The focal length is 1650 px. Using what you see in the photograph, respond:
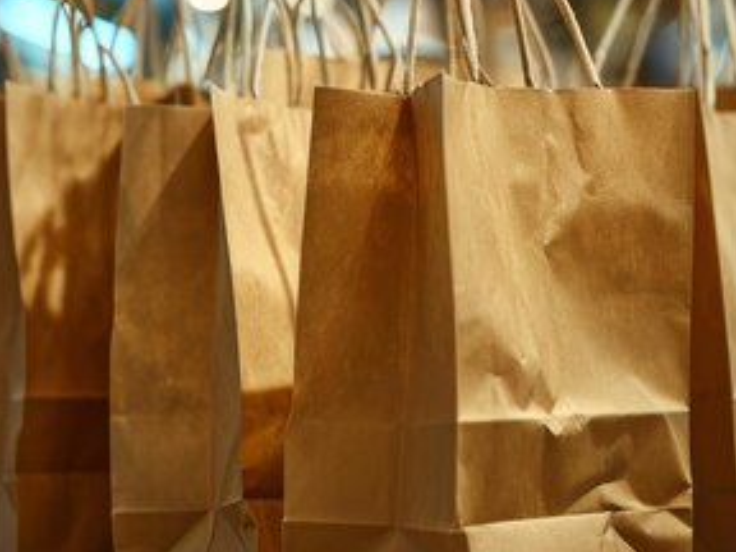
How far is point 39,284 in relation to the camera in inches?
96.2

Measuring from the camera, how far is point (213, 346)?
2.24 metres

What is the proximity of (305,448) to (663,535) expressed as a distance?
1.52 feet

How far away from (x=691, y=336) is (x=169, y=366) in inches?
28.5

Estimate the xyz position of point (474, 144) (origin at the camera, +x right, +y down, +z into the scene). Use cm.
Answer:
(13, -16, 195)

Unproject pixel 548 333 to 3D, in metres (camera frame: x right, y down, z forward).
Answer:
(0.22, 0.07, 1.99)

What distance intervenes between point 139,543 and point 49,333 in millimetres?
375

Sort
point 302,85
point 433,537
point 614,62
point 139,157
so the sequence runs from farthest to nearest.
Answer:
point 614,62
point 302,85
point 139,157
point 433,537

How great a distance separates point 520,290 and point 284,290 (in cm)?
36

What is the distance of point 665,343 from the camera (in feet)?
6.87

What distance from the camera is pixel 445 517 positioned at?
188cm

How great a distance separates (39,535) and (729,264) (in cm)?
107

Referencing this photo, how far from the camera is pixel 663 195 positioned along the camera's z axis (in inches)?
82.8

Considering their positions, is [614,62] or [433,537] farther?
[614,62]

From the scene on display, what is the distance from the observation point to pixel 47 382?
2.43 m

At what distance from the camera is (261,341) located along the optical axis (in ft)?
7.03

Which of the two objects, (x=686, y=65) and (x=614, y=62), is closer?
(x=686, y=65)

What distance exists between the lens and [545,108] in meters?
2.03

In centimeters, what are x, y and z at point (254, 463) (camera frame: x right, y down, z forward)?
(-15, 24, 213)

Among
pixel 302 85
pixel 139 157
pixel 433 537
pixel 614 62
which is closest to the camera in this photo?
pixel 433 537

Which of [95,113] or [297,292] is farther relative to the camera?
[95,113]

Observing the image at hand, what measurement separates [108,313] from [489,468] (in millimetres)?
832

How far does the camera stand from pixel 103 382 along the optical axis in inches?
97.8
